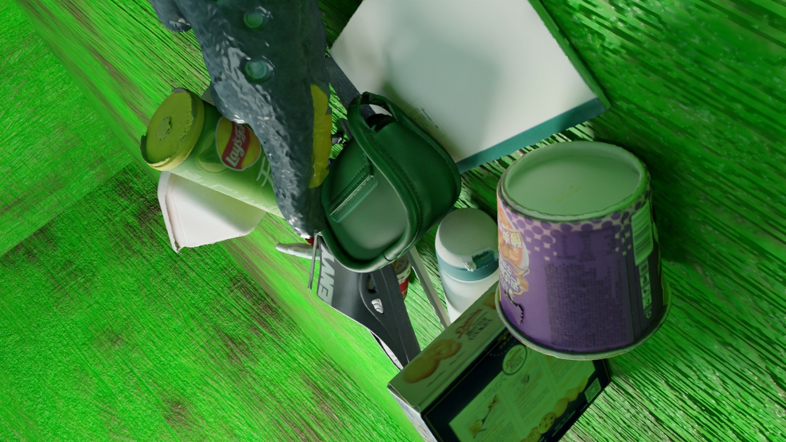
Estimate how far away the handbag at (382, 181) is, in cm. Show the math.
Edges: (431, 136), (328, 248)
Actual size ≈ 12.7 cm
Size in pixels = √((431 - 328)² + (248 - 136)²) = 152 px
Focal length ≈ 560 px
Distance from the camera = focal length × actual size / size in pixels = 560 × 12.7 / 152 = 46.8 cm
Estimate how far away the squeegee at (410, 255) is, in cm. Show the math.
Edges: (341, 119), (449, 325)
Actual size ≈ 27.0 cm
Size in pixels = √((449 - 341)² + (325 - 119)²) = 233 px
Distance from the camera = focal length × actual size / size in pixels = 560 × 27.0 / 233 = 64.9 cm
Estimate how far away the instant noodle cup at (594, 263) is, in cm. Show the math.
Edges: (583, 141), (583, 359)
Actual size ≈ 13.6 cm
Size in pixels = 359 - 141 = 218 px
Distance from the camera = focal length × actual size / size in pixels = 560 × 13.6 / 218 = 34.9 cm
